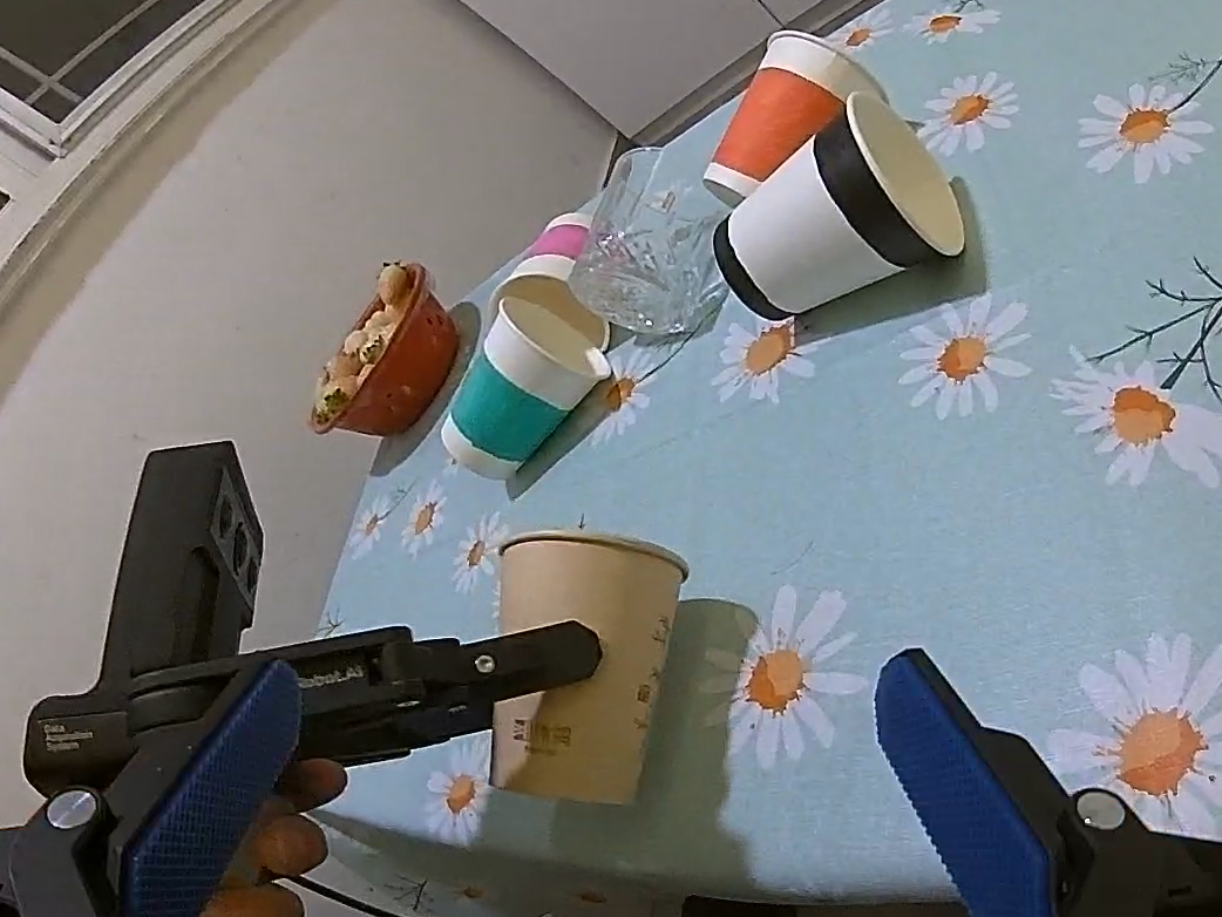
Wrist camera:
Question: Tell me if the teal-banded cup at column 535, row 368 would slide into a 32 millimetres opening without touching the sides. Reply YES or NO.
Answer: NO.

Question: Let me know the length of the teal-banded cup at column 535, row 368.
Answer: The maximum extent of the teal-banded cup at column 535, row 368 is roughly 106 millimetres.

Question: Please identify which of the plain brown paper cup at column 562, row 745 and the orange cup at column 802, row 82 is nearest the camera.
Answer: Checking the plain brown paper cup at column 562, row 745 against the orange cup at column 802, row 82, the one with less depth is the plain brown paper cup.

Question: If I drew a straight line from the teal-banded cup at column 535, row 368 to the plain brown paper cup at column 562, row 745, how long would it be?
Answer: The 3D distance between the teal-banded cup at column 535, row 368 and the plain brown paper cup at column 562, row 745 comes to 222 millimetres.

